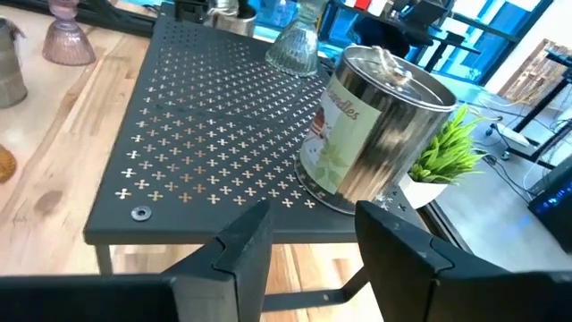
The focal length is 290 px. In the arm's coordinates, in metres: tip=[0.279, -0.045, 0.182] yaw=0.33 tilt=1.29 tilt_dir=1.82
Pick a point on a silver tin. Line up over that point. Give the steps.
Silver tin: at (409, 106)
Going straight down, the gripper lands at: (276, 291)
Error right in the picture ~ 0.045 m
Error up in the picture ~ 0.062 m
Picture right, in the arm's axes = (cos(yaw), sin(yaw)) = (cos(0.33), sin(0.33)) = (0.946, 0.324)
Picture up, in the arm's axes = (-sin(yaw), cos(yaw)) = (-0.324, 0.946)
Move = error right * picture right + error up * picture up = 0.045 * (0.946, 0.324) + 0.062 * (-0.324, 0.946) = (0.022, 0.073) m
Goal = tip + move = (0.279, -0.045) + (0.022, 0.073) = (0.301, 0.028) m
Length of the move = sqrt(0.022**2 + 0.073**2) = 0.076 m
Lined up before moving (within 0.02 m)? 0.076 >= 0.02, so no
